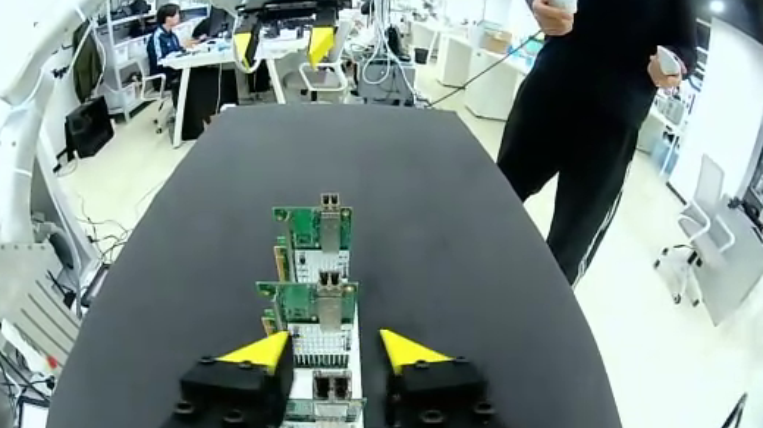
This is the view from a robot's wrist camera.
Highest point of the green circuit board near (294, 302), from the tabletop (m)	0.157
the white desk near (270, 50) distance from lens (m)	1.882
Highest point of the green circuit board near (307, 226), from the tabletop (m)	0.158
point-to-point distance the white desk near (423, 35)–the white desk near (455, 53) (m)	1.897
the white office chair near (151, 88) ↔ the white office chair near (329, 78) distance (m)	1.770
